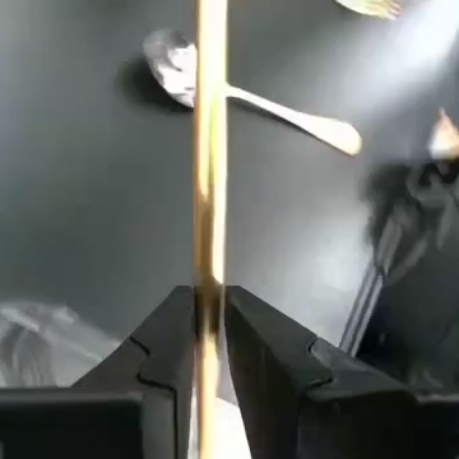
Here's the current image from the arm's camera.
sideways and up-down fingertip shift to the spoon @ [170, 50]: left: 1.2 cm and up: 7.5 cm
